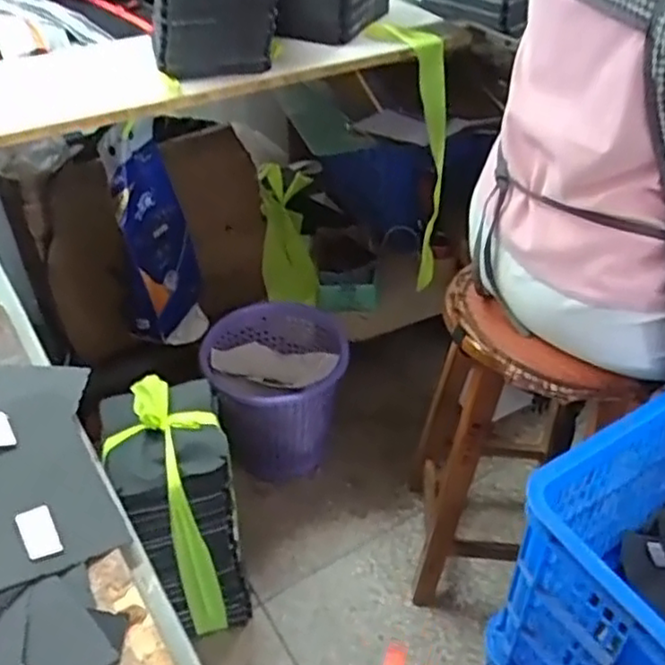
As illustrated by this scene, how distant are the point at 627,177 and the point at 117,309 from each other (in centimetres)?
131.5

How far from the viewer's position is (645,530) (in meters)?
0.998

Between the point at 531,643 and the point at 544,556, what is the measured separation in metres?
0.166

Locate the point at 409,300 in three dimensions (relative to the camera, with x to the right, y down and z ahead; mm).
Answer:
(174, -72, 1602)

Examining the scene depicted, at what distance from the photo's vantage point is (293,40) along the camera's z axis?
1.254 metres

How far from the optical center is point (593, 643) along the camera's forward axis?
27.04 inches

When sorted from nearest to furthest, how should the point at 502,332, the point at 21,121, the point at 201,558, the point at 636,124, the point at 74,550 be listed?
1. the point at 74,550
2. the point at 636,124
3. the point at 502,332
4. the point at 201,558
5. the point at 21,121

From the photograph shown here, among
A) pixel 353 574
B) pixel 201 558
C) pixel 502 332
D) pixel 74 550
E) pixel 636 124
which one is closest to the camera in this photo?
pixel 74 550

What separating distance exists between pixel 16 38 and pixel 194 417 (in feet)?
2.731

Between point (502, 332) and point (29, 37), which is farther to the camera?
point (29, 37)

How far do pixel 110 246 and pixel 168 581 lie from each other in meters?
0.842

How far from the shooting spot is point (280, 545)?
53.73 inches

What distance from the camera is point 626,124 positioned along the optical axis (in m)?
0.641

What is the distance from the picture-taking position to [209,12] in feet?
3.771

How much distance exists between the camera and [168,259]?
56.38 inches

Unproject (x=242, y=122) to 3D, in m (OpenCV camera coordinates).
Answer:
(-0.300, -0.699, 2.347)

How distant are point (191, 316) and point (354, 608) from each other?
0.689m

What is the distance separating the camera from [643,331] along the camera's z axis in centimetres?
77.3

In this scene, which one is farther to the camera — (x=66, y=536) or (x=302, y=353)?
(x=302, y=353)

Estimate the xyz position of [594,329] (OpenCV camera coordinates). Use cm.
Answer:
(29.4, -0.4, 79.0)

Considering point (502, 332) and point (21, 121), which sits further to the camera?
point (21, 121)

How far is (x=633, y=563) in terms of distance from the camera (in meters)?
0.941

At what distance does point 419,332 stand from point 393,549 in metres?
0.491
